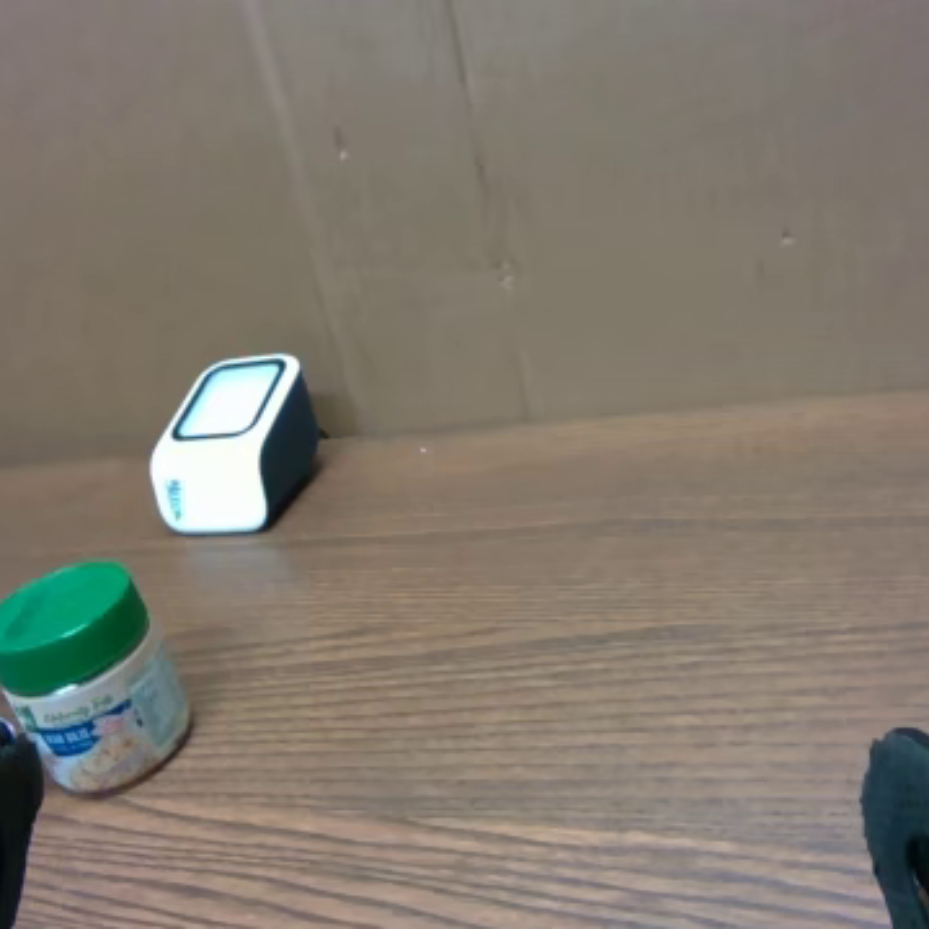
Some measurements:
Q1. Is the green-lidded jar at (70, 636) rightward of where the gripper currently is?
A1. No

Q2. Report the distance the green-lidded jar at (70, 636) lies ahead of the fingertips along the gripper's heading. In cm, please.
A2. About 20.8 cm

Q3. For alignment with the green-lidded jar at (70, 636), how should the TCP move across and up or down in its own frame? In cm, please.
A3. 16.4 cm to the left, 13.6 cm down

